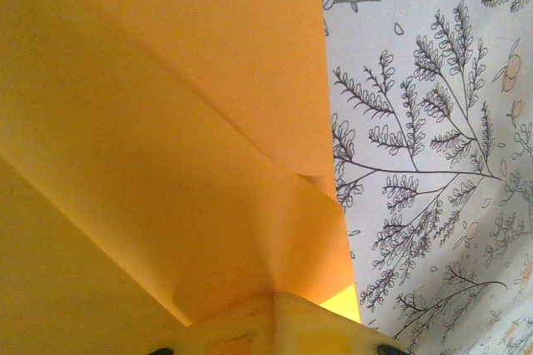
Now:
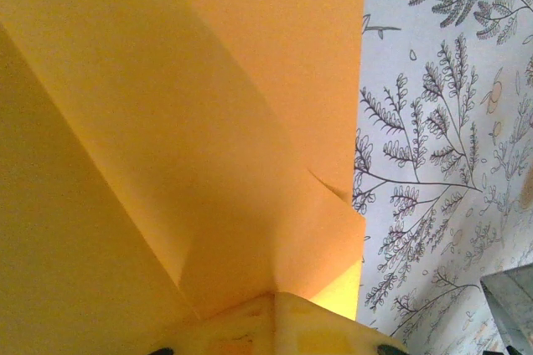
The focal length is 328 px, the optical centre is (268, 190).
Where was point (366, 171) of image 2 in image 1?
[349, 160]
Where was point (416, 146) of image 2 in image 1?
[412, 131]
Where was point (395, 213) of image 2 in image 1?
[389, 206]
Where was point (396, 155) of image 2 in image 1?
[386, 141]
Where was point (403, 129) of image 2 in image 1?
[393, 112]
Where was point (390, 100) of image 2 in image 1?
[374, 81]
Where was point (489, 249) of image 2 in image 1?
[516, 243]
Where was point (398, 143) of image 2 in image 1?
[387, 128]
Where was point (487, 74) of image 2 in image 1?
[499, 46]
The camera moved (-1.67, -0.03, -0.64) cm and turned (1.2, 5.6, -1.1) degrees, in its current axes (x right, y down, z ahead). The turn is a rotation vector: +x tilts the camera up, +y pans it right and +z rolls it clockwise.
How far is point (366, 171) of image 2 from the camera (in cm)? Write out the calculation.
Same point in image 1: (349, 160)
Lens distortion: small
Without the rotation = (349, 160) rotated by (-1.2, -5.6, 1.1) degrees = (316, 169)
Disparity in x = 316 - 366 = -50 px
Pixels from centre = 316 - 268 = 48 px
Depth = (focal length * move right - pixels from centre * move ahead) / disparity = (328 * (-1.67) - 48 * (-0.64)) / (-50) = (-547.76 - (-30.72)) / (-50) = -517.04 / (-50) = 10.3 cm
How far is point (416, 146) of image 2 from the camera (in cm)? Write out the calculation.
Same point in image 1: (412, 131)
Lens distortion: small
Without the rotation = (412, 131) rotated by (-1.2, -5.6, 1.1) degrees = (376, 142)
Disparity in x = 376 - 416 = -40 px
Pixels from centre = 376 - 268 = 108 px
Depth = (focal length * move right - pixels from centre * move ahead) / disparity = (328 * (-1.67) - 108 * (-0.64)) / (-40) = (-547.76 - (-69.12)) / (-40) = -478.64 / (-40) = 12.0 cm
